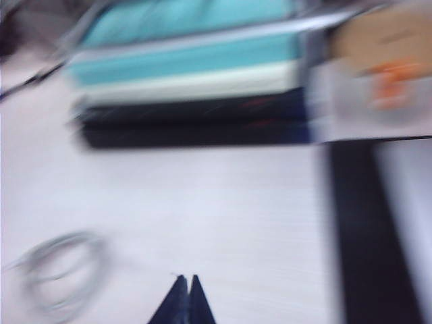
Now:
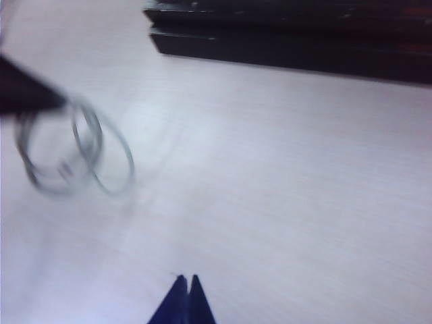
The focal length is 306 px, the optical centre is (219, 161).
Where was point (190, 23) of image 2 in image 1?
[112, 124]
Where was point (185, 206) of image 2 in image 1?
[116, 265]
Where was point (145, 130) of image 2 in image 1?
[77, 211]
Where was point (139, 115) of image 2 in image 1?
[71, 200]
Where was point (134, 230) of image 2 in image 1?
[70, 298]
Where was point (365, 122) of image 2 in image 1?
[245, 175]
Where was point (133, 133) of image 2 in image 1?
[67, 215]
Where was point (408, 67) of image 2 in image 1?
[263, 135]
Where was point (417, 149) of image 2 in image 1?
[280, 186]
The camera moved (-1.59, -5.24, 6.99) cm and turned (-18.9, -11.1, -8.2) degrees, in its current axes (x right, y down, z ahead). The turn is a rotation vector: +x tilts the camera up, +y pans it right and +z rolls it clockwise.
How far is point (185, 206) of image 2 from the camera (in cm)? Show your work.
Match in image 1: (116, 265)
Lens distortion: small
With the camera's turn undone = (116, 265) rotated by (18.9, 11.1, 8.2) degrees = (177, 148)
Parallax in y = 148 - 206 = -58 px
Pixels from centre = 148 - 161 = -13 px
Depth = (focal length * move down - pixels from centre * move ahead) / parallax = (306 * (-5.24) - (-13) * 6.99) / (-58) = (-1603.44 - (-90.87)) / (-58) = -1512.57 / (-58) = 26.1 cm
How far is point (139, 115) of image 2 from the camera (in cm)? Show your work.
Match in image 1: (71, 200)
Lens distortion: small
With the camera's turn undone = (71, 200) rotated by (18.9, 11.1, 8.2) degrees = (140, 82)
Parallax in y = 82 - 115 = -33 px
Pixels from centre = 82 - 161 = -79 px
Depth = (focal length * move down - pixels from centre * move ahead) / parallax = (306 * (-5.24) - (-79) * 6.99) / (-33) = (-1603.44 - (-552.21)) / (-33) = -1051.23 / (-33) = 31.9 cm
